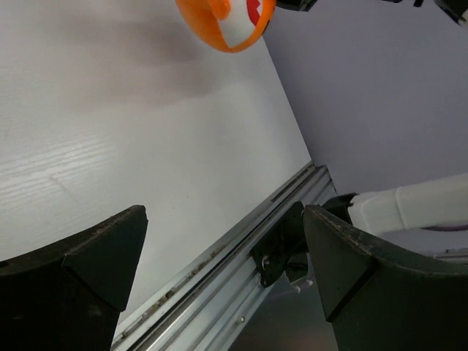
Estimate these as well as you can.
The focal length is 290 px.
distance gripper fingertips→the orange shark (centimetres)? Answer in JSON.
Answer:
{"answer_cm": 24.5}
